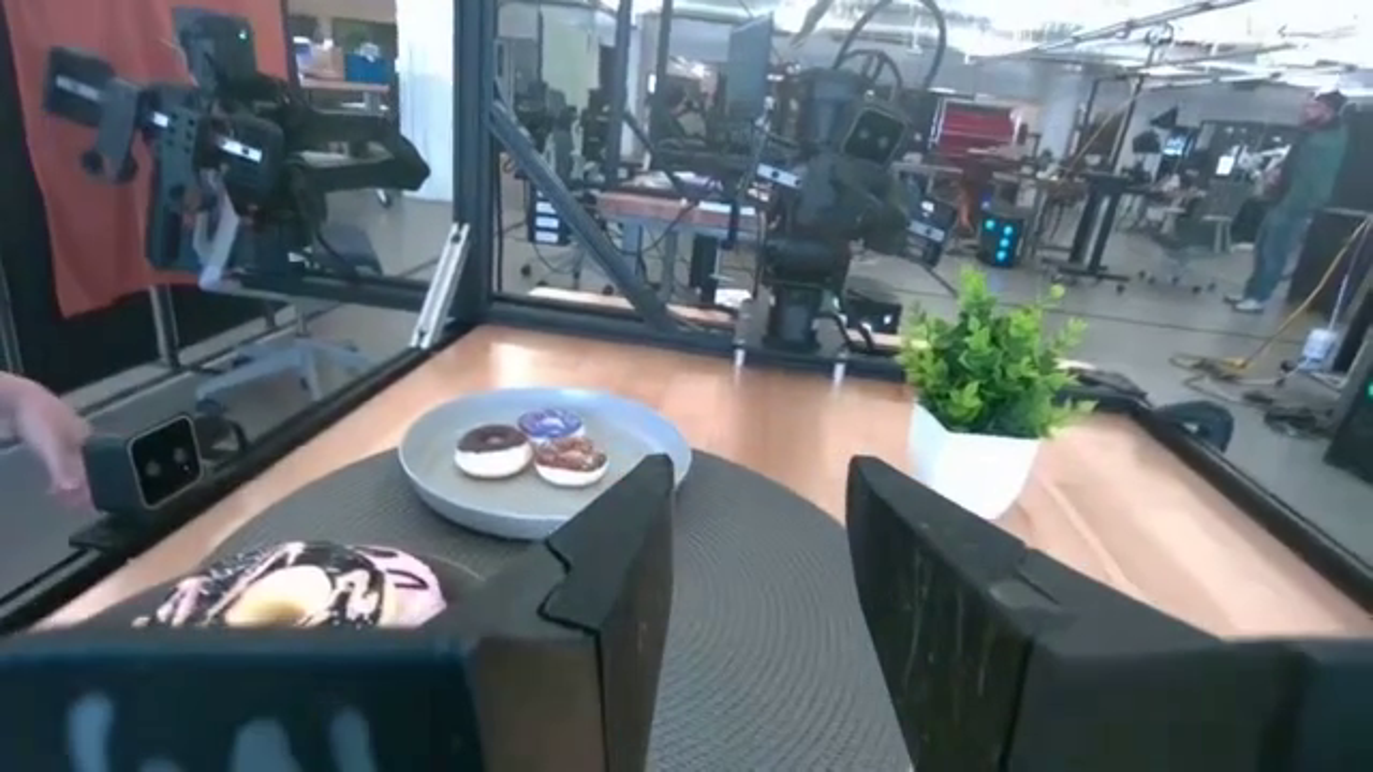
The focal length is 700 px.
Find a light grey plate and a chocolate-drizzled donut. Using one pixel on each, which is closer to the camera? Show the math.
Light grey plate: pixel (631, 438), depth ≈ 52.7 cm
Chocolate-drizzled donut: pixel (494, 453), depth ≈ 45.4 cm
Comparison: 45.4 < 52.7
Closer to the camera: chocolate-drizzled donut
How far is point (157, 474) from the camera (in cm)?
37.2
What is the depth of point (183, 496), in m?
0.386
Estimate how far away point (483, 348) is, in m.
0.706
